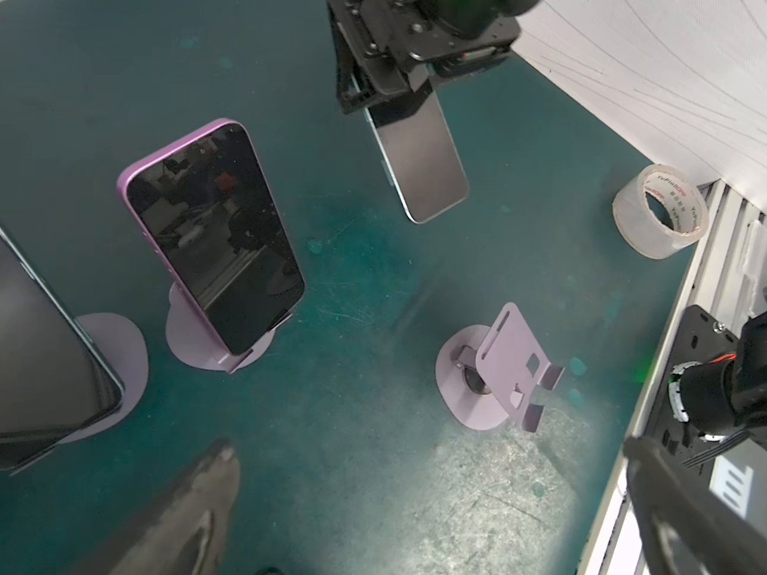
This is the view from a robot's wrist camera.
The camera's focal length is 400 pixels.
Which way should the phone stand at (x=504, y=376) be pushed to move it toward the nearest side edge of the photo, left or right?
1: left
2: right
2: right
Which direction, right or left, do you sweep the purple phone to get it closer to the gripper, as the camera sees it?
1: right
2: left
1: right
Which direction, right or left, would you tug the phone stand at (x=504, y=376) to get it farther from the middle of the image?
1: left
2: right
2: right
